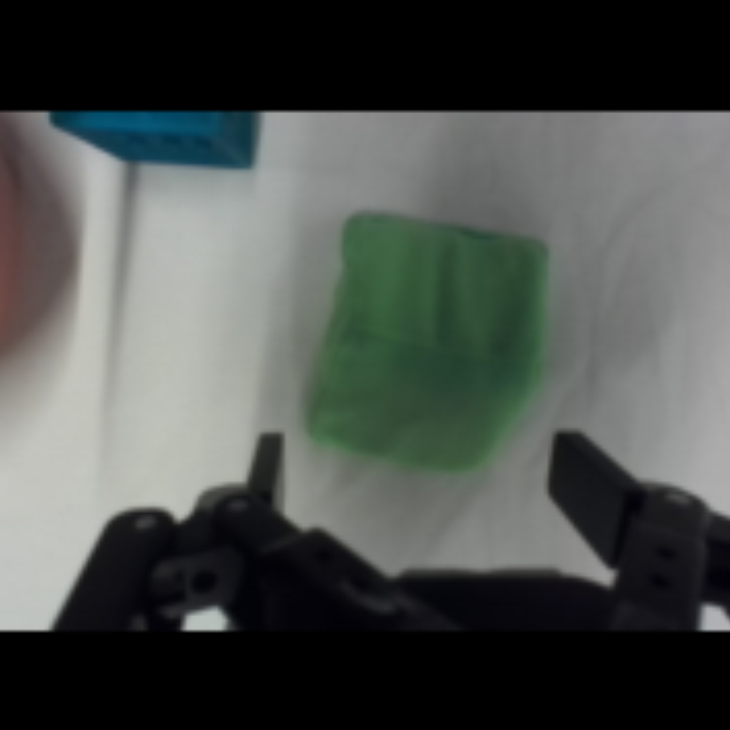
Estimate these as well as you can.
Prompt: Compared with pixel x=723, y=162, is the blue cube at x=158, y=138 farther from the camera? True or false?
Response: false

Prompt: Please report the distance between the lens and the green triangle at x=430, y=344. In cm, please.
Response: about 17.2 centimeters

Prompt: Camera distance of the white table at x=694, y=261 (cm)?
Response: about 21.5 centimeters

